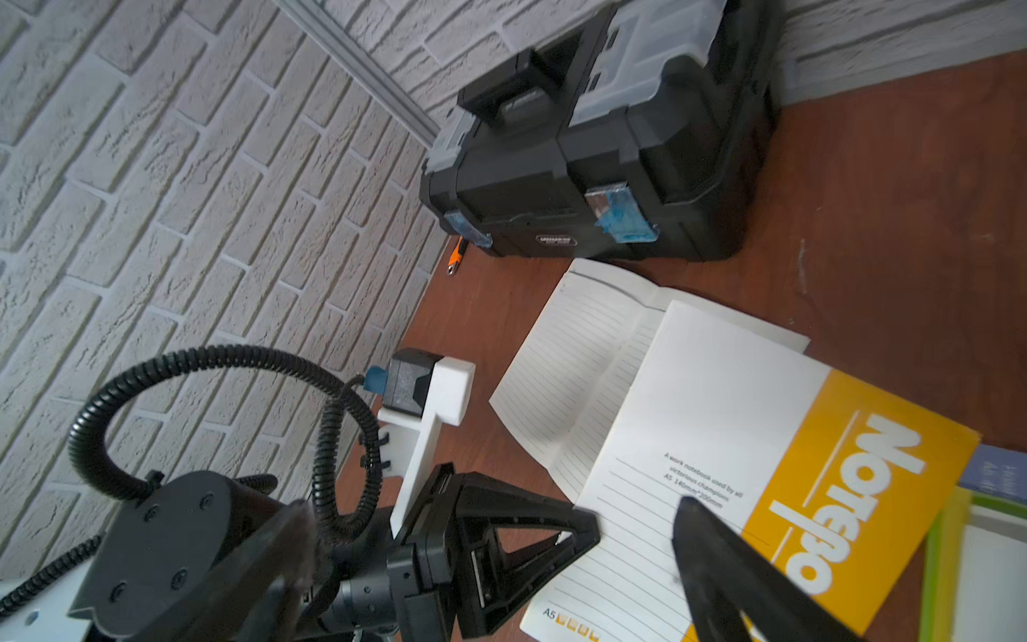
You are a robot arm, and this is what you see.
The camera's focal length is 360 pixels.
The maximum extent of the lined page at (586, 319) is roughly 8.1 in.
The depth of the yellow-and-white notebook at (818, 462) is 6.9 in.
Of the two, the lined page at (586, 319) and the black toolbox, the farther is the lined page.
